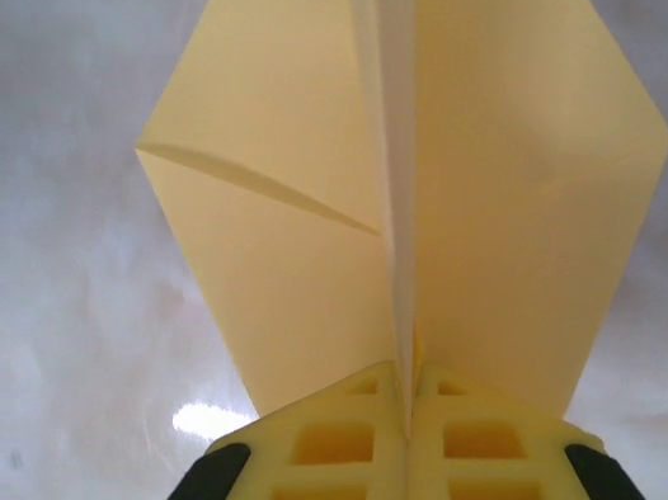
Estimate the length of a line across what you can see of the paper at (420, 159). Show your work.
Real size ~ 9.1 cm
Endpoints: (142, 159), (664, 159)
Apparent size = 664 - 142 = 522 px
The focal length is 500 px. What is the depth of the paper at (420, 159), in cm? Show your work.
Depth = focal length * real size / apparent size = 500 * 9.1 / 522 = 8.7 cm
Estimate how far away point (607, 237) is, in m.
0.09
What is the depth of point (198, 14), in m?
0.15
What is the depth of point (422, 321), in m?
0.09
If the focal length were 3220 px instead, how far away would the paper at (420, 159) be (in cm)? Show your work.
Depth = focal length * real size / apparent size = 3220 * 9.1 / 522 = 56.1 cm
